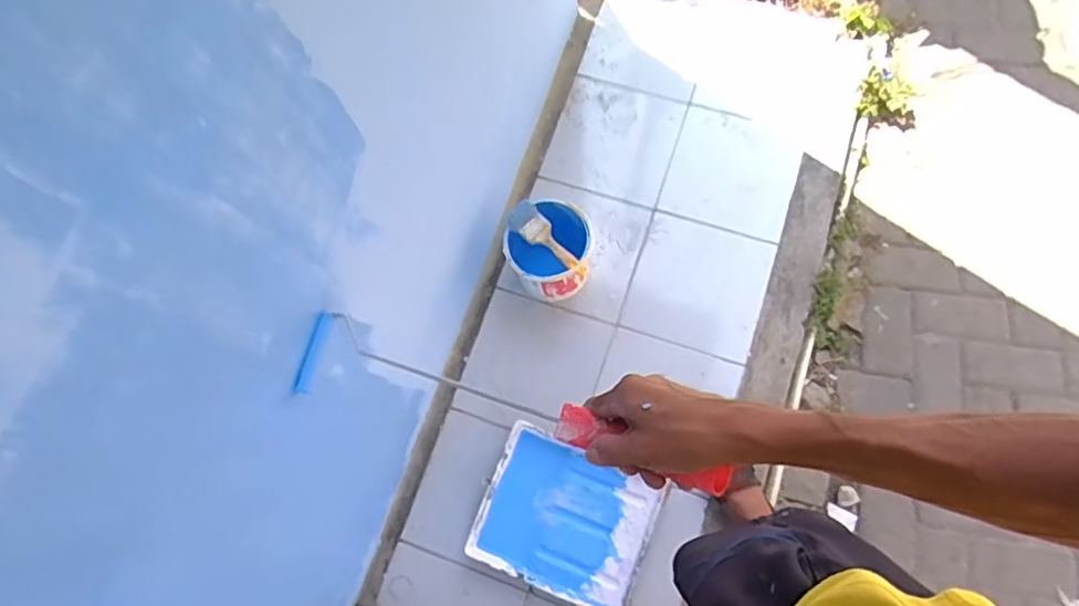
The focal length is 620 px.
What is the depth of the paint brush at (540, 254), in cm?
128.0
